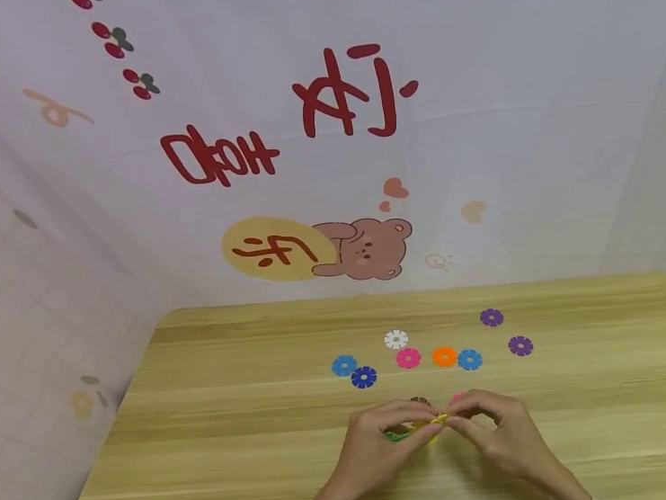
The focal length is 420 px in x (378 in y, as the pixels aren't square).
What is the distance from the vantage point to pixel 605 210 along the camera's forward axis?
614mm

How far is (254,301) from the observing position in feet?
2.728

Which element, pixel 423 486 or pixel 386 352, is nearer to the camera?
pixel 423 486

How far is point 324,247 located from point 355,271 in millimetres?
80

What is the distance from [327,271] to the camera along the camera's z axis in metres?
0.771

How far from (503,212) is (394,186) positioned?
0.628 feet

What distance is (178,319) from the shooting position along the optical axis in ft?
2.880

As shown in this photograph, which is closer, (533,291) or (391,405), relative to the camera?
(391,405)

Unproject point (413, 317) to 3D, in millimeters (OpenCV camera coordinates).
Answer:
(148, 140, 761)

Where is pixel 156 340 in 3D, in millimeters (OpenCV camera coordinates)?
(-312, 185, 846)

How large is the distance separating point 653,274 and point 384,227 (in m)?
0.529

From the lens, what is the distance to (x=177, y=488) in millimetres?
625

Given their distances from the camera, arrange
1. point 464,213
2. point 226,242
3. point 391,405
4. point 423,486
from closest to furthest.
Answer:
point 391,405
point 423,486
point 464,213
point 226,242

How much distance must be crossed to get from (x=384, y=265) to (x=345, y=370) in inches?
8.34

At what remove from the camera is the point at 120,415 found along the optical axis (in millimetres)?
741

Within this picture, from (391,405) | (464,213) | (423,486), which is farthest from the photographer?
(464,213)

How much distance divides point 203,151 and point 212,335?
1.312 ft

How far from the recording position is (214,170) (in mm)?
611

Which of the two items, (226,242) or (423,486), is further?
(226,242)

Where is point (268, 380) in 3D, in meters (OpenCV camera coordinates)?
(-0.104, 0.242, 0.724)

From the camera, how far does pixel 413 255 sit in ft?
2.420

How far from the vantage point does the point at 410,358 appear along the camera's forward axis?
27.40 inches

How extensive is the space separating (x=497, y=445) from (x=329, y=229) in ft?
1.385
